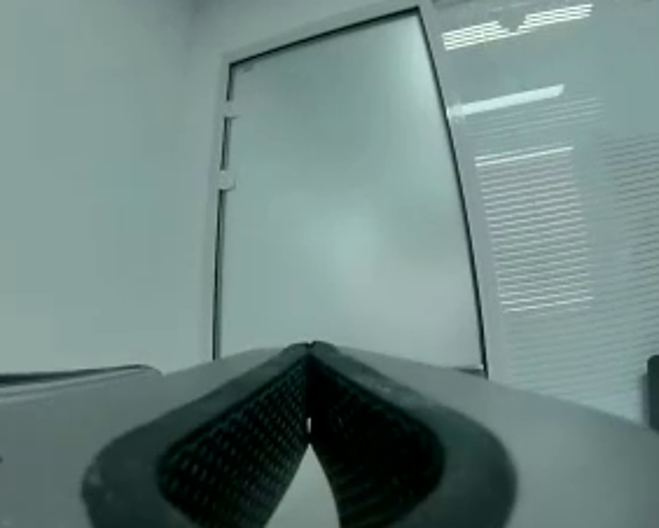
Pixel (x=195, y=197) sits 139.3 cm from the camera.
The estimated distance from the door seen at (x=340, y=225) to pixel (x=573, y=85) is 92.6 cm.
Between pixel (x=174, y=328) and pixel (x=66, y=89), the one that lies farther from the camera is pixel (x=174, y=328).
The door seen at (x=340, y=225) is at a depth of 119.6 cm.
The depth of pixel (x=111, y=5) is 107.1 cm.
